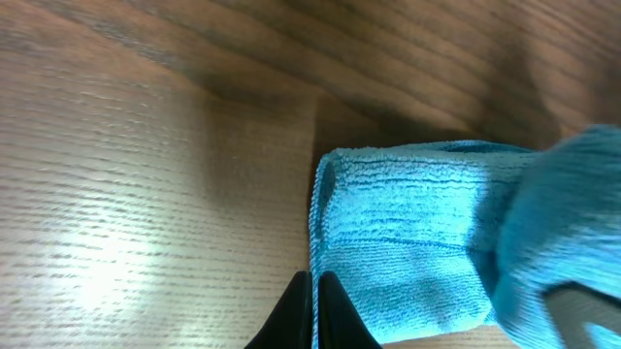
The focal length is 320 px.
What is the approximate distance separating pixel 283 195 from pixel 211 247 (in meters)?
0.04

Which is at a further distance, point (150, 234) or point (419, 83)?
point (419, 83)

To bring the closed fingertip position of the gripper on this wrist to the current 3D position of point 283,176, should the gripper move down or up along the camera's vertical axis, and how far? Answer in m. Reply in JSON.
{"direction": "up", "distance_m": 0.033}

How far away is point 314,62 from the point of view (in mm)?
150

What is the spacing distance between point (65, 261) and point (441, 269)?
169 millimetres

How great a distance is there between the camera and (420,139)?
177 millimetres

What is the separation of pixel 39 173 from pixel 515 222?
192mm

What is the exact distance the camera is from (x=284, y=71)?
0.15m

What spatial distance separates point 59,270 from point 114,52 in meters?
0.09

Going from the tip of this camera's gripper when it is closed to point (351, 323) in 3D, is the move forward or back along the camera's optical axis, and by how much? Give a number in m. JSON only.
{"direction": "back", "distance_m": 0.033}

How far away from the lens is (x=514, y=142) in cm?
20.0

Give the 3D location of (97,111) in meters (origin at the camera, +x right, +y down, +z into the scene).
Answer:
(-0.087, -0.026, 0.126)

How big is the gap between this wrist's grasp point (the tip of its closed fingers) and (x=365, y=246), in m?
0.05

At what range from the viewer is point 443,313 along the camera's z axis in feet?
0.50

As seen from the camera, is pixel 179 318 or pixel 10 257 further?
pixel 179 318

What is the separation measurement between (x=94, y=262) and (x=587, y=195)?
192mm

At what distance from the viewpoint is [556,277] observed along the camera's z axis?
0.11 meters

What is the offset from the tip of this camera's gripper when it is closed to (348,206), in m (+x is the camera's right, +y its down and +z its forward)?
(0.016, -0.021, 0.037)

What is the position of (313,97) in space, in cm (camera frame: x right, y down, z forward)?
(0.0, -3.8, 15.3)

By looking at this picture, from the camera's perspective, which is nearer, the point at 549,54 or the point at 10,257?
the point at 10,257

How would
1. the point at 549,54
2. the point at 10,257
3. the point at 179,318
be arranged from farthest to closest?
the point at 549,54, the point at 179,318, the point at 10,257

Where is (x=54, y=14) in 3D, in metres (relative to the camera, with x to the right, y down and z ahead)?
(-0.096, -0.060, 0.116)

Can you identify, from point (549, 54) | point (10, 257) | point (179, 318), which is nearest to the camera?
point (10, 257)

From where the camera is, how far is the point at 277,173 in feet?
0.51

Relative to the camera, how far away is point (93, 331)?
0.14m

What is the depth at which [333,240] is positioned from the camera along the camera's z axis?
0.14 m

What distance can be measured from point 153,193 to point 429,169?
119mm
